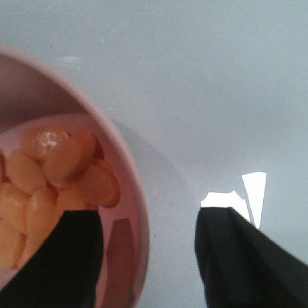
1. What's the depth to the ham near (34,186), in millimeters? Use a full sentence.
From the viewpoint of this photo, the ham near (34,186) is 153 millimeters away.
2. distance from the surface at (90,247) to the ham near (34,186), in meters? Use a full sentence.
The surface at (90,247) and the ham near (34,186) are 0.073 meters apart.
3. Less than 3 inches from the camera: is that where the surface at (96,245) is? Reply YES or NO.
NO
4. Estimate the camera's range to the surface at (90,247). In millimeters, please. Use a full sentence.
The distance between the lens and the surface at (90,247) is 93 millimeters.
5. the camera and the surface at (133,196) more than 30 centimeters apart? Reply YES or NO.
NO
